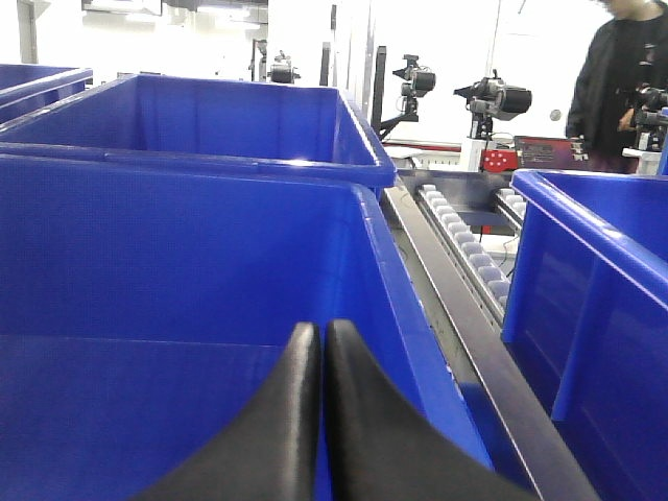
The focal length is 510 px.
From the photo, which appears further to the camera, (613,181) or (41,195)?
(613,181)

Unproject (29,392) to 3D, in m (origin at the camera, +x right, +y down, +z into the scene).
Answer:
(-0.223, 0.125, 0.394)

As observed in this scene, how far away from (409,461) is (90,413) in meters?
0.377

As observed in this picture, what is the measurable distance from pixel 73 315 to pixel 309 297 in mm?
204

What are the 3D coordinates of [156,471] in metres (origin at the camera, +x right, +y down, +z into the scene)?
(-0.107, 0.157, 0.334)

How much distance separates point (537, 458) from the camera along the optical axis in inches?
13.34

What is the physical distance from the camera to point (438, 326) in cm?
49.5

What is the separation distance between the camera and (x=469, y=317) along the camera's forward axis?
494 millimetres

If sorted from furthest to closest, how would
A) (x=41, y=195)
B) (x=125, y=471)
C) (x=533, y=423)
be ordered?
(x=41, y=195)
(x=533, y=423)
(x=125, y=471)

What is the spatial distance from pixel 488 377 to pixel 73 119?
1.708 feet

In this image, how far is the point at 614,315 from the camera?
0.348m

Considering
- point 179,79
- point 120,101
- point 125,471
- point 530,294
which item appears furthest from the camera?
point 179,79

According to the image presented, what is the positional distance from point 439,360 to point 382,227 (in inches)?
5.69

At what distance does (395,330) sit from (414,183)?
780 millimetres

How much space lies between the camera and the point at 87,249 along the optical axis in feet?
1.397

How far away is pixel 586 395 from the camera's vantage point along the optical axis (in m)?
0.378

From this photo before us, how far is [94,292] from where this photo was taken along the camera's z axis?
0.440m

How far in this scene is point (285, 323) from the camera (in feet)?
1.495

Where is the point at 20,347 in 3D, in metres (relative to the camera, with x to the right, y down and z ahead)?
(-0.256, 0.101, 0.440)

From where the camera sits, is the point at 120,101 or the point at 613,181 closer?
the point at 613,181

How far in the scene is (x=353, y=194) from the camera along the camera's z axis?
40.7 centimetres

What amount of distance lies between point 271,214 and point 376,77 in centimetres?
133.3
